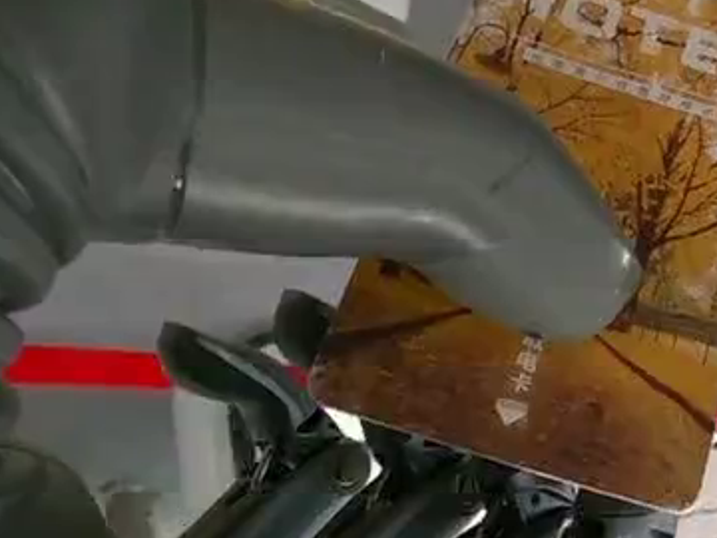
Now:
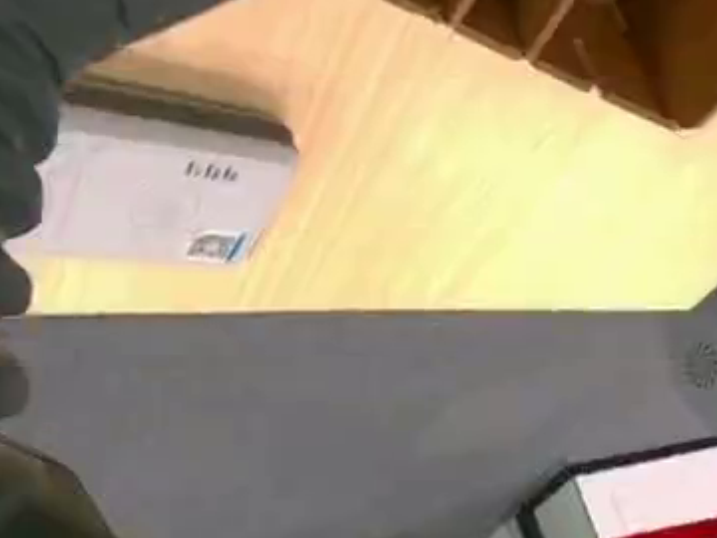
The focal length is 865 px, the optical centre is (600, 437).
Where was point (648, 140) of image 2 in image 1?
out of view
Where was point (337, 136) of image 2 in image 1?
out of view
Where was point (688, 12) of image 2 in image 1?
out of view
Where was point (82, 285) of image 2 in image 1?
out of view
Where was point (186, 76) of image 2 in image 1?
out of view
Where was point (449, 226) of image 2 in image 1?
out of view
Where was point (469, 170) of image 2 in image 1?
out of view
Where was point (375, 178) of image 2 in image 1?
out of view
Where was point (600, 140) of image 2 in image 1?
out of view
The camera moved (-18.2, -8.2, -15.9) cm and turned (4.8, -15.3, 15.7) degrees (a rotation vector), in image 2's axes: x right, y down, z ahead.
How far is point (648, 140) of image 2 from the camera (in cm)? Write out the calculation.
Same point in image 1: out of view, so can't triangulate
Depth by eye ≈ 52.2 cm
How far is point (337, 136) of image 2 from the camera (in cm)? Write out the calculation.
Same point in image 1: out of view, so can't triangulate
Depth by eye ≈ 42.1 cm
